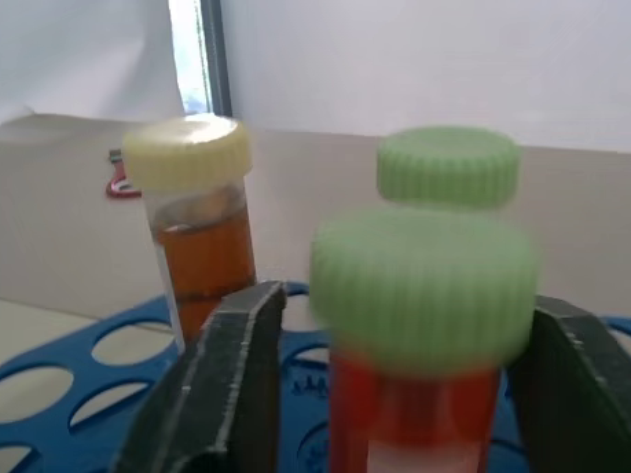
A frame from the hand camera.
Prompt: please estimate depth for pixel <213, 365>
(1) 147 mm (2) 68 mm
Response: (2) 68 mm

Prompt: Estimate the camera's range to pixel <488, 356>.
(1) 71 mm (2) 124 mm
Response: (1) 71 mm

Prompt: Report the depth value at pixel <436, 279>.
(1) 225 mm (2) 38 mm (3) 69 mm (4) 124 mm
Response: (3) 69 mm

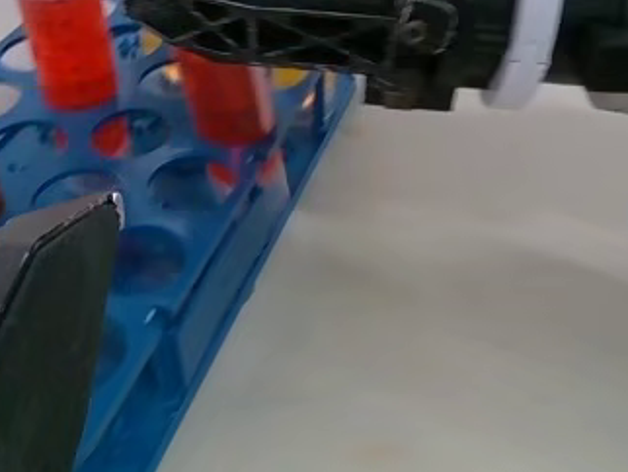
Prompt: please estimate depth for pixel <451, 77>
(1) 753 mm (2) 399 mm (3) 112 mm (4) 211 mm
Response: (4) 211 mm

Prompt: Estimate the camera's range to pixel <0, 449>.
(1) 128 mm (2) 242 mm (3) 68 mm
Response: (3) 68 mm

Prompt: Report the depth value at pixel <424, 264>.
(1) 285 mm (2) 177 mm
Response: (1) 285 mm

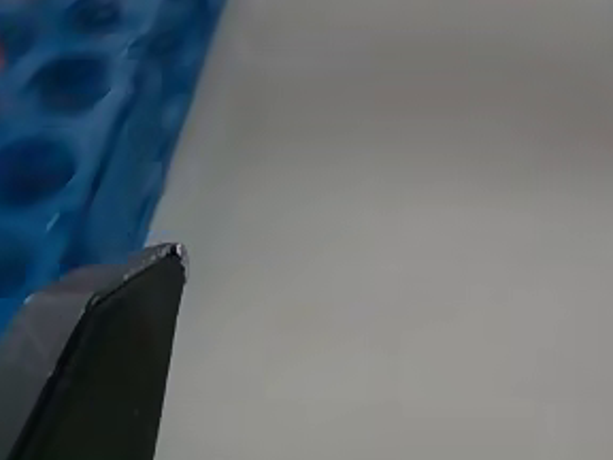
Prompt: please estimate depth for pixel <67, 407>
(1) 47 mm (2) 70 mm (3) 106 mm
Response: (2) 70 mm

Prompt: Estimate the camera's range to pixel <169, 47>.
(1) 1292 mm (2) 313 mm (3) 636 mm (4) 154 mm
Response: (2) 313 mm

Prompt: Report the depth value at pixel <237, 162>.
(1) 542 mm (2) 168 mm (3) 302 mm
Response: (3) 302 mm

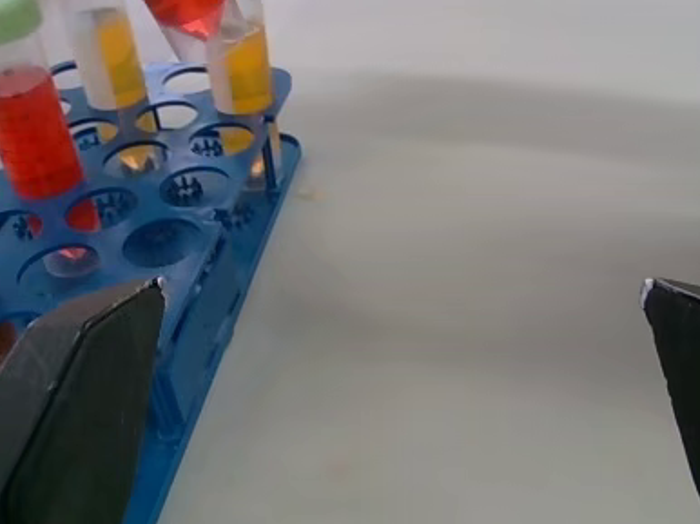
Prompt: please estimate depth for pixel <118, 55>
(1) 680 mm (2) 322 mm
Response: (2) 322 mm

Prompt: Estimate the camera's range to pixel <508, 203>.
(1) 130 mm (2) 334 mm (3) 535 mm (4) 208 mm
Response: (2) 334 mm

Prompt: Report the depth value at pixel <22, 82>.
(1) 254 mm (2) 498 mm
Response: (1) 254 mm

